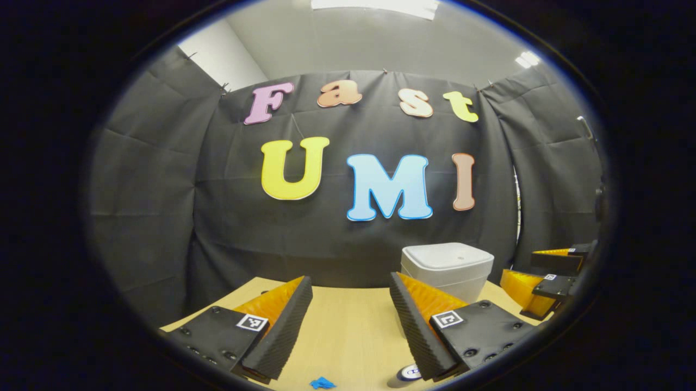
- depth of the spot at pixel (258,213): 76 cm
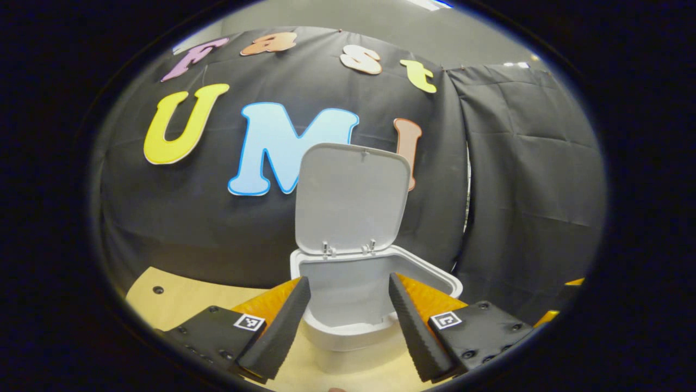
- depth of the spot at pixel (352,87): 54 cm
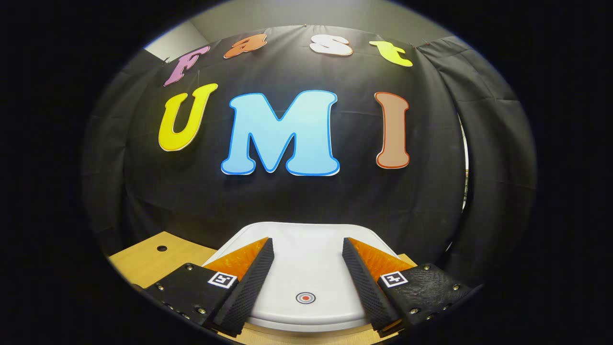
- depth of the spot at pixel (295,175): 42 cm
